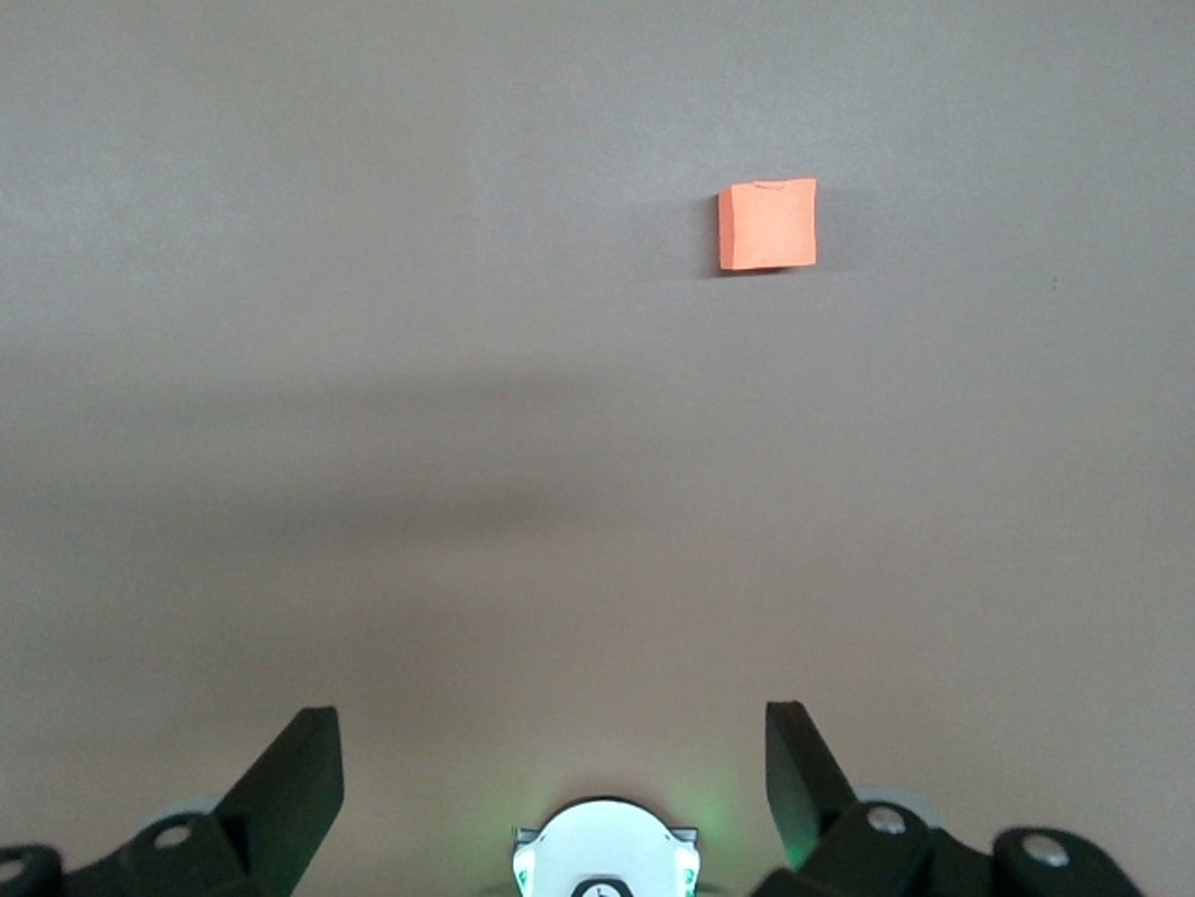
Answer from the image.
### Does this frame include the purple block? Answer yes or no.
No

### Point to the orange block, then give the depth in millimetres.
(766, 225), 538 mm

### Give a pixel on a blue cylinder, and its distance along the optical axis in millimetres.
Not found

